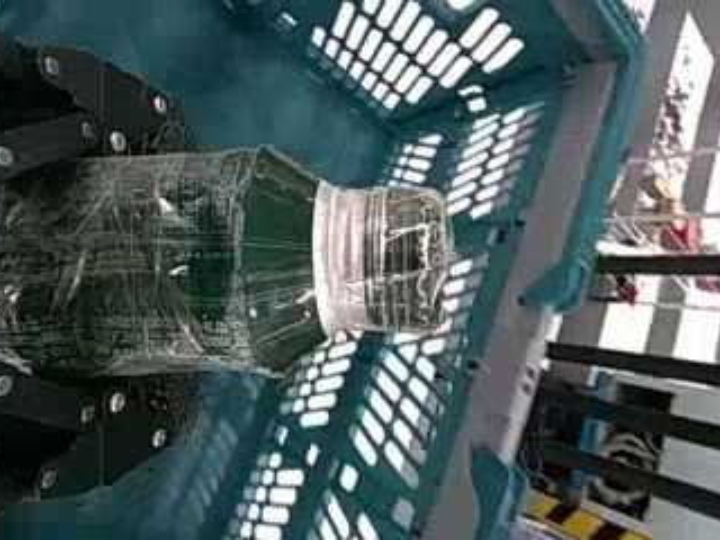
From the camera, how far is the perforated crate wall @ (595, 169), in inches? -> 10.5 inches
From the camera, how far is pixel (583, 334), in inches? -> 81.4 inches
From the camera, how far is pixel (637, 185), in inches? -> 64.5 inches
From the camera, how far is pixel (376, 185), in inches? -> 18.4 inches
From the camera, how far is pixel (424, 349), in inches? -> 12.0 inches
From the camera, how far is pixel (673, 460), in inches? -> 65.6 inches
